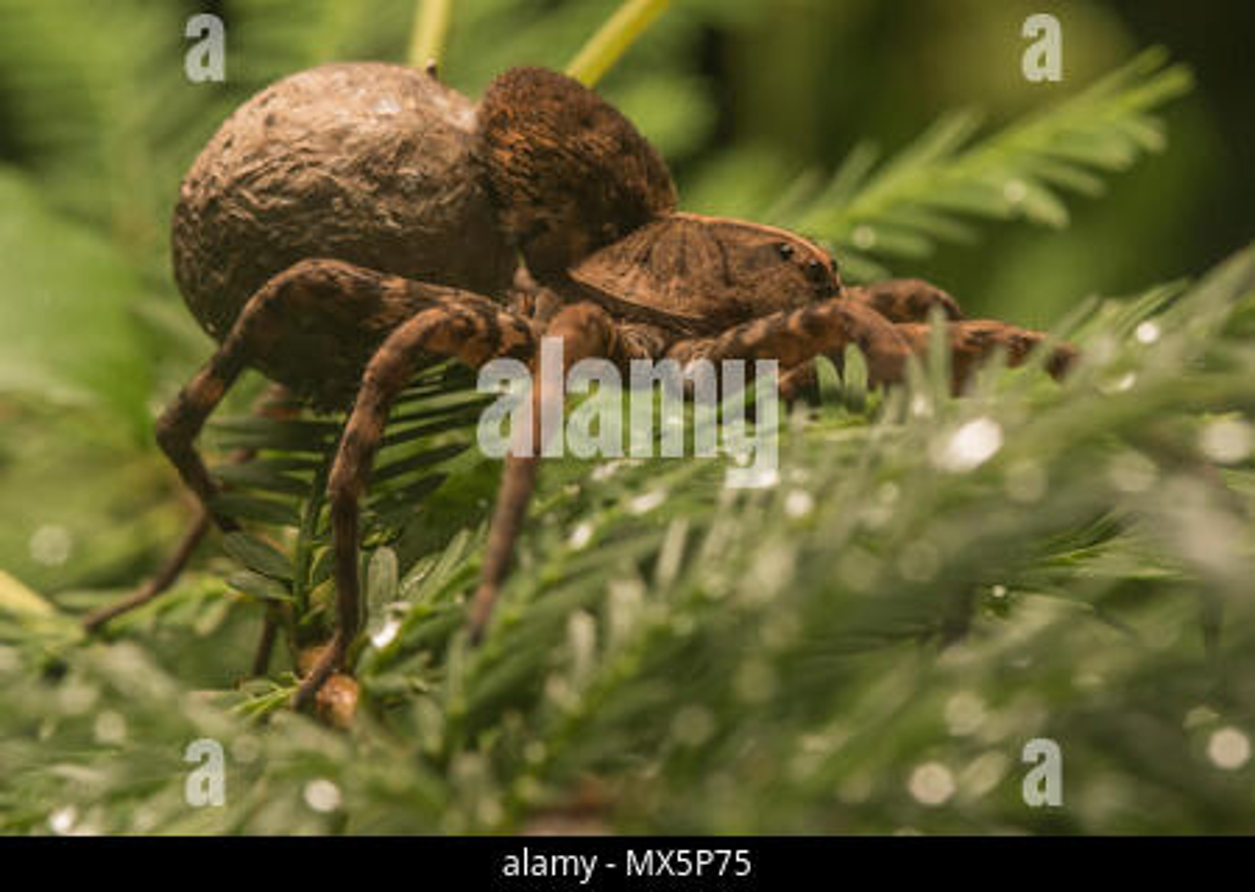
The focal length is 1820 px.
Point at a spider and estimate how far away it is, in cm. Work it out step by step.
Location: (561, 291)
Opposite edges: (168, 408), (1063, 349)
Size in pixels = √((1063 - 168)² + (408 - 349)²) = 897 px
Physical size ≈ 3.7 cm
Depth = focal length × physical size / size in pixels = 1820 × 3.7 / 897 = 7.5 cm
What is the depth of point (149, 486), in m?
0.10
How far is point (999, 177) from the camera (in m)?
0.09
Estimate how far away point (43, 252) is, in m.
0.10
